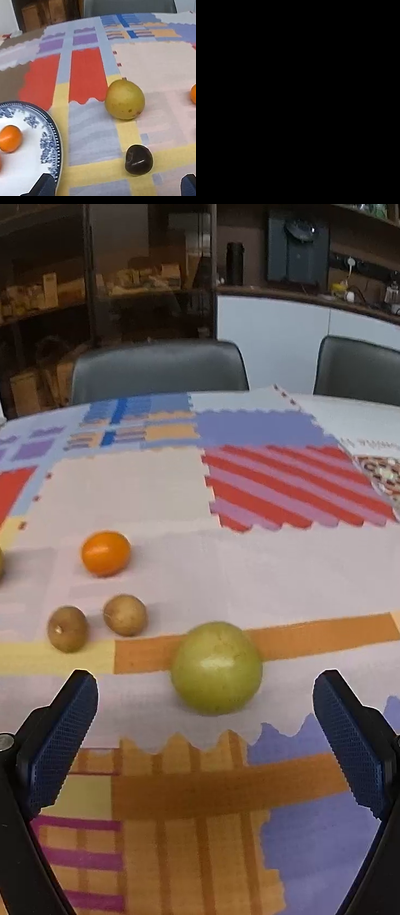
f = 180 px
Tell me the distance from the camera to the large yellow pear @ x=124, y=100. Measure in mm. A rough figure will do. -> around 196 millimeters
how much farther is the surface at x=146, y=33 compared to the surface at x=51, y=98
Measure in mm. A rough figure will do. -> around 160 millimeters
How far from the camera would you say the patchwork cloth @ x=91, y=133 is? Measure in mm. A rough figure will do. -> around 213 millimeters
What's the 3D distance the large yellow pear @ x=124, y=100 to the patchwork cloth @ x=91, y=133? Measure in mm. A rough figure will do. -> around 58 millimeters
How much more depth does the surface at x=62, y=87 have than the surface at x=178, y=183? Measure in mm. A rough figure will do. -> around 139 millimeters
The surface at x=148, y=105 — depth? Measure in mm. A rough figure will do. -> around 238 millimeters
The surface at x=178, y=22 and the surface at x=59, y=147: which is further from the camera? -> the surface at x=178, y=22
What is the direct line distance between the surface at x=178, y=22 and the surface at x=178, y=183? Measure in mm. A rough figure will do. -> around 521 millimeters
